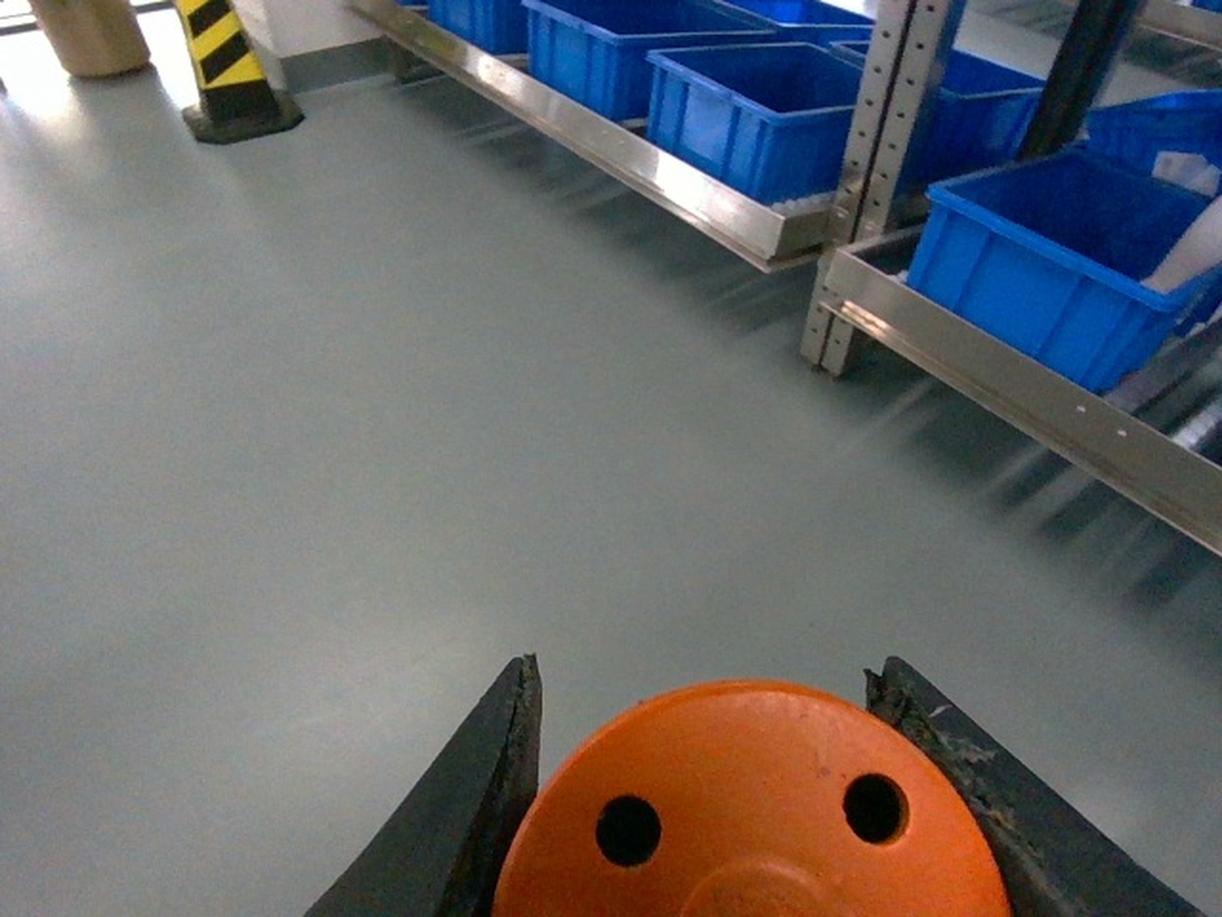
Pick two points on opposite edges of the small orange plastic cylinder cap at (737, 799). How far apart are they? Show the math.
Physical span ≈ 3.9 cm
Edge pixels: (537, 799), (959, 799)
Span in the image = 959 - 537 = 422 px
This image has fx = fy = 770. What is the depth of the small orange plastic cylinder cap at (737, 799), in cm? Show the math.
Distance = focal length × physical span / span in the image = 770 × 3.9 / 422 = 7.1 cm
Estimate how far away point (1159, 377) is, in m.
1.075
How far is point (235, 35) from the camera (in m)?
2.176
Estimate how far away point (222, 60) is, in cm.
219.9
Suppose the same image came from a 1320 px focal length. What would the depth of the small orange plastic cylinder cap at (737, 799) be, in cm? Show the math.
Distance = focal length × physical span / span in the image = 1320 × 3.9 / 422 = 12.2 cm
